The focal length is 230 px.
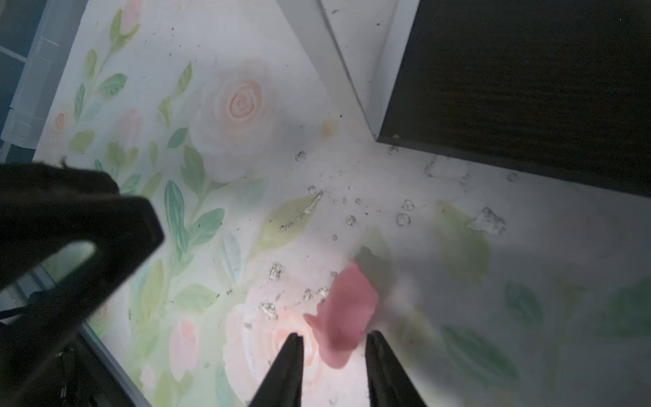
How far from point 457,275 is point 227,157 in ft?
0.58

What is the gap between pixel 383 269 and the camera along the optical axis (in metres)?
0.13

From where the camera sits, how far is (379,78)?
148 mm

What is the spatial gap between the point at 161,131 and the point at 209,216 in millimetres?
103

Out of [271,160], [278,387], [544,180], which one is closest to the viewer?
[278,387]

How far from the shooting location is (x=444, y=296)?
12.2 cm

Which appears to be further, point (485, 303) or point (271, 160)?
point (271, 160)

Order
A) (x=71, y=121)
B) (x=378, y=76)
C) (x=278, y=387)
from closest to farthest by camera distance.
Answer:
(x=278, y=387)
(x=378, y=76)
(x=71, y=121)

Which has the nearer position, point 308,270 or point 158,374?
point 308,270

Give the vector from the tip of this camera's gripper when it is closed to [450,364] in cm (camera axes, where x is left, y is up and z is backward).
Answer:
(-6.3, -2.3, -2.3)

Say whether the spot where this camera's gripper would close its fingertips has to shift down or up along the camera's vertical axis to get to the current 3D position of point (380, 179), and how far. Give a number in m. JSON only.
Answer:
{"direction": "up", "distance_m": 0.068}

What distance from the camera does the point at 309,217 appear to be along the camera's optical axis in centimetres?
15.4

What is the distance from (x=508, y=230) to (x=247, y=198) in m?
0.16

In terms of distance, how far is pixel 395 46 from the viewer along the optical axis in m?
0.15

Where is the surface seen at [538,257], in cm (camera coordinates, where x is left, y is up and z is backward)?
(-10.2, -2.1, -11.1)

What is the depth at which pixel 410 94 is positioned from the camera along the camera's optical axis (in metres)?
0.13

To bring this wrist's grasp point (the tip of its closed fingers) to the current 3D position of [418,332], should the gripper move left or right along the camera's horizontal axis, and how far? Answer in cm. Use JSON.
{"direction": "right", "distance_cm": 4.9}

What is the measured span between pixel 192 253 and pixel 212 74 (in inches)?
5.75

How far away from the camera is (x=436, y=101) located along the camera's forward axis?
125 millimetres

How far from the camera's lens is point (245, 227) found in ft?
0.56

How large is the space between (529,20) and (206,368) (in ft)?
0.92

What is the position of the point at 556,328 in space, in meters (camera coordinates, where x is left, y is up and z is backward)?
(-0.106, -0.051, -0.106)

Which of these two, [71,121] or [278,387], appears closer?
[278,387]

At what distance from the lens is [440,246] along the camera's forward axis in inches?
4.94

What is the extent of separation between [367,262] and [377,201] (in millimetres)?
35

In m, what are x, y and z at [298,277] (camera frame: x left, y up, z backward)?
(0.019, -0.042, -0.152)

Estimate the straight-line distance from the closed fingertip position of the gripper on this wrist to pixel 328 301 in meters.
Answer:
0.04
